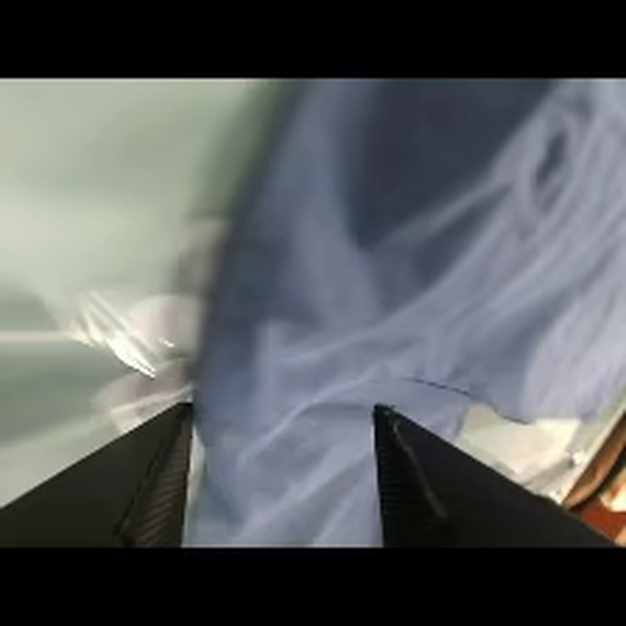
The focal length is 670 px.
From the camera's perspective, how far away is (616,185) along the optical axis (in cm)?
33.8

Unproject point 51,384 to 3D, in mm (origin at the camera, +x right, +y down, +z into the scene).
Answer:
(-53, 13, 148)

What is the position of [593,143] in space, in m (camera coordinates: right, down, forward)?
(0.132, -0.079, 0.293)

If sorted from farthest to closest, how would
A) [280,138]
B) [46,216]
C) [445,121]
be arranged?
[445,121]
[280,138]
[46,216]

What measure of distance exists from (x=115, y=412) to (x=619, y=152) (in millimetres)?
270

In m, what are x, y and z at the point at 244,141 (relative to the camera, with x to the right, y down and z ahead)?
(-0.011, -0.042, 0.153)

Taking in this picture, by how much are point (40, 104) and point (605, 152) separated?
0.884 ft

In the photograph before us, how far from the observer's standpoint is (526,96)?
0.768 feet

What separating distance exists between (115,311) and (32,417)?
30mm

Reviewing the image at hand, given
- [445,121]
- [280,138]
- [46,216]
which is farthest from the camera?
[445,121]

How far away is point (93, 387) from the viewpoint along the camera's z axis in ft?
0.522

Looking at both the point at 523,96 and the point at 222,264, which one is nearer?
the point at 222,264

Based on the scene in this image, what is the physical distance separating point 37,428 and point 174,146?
0.071 metres

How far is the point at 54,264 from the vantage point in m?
0.134

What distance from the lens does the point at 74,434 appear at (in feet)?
0.533

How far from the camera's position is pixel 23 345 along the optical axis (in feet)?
0.456

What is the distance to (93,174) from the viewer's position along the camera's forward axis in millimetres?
130

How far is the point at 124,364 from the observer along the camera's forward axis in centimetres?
16.2

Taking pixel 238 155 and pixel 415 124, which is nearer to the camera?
pixel 238 155

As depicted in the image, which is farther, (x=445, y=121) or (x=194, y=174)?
(x=445, y=121)

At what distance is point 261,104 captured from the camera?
15.2 centimetres

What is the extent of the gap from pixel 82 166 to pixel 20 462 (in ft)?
0.235
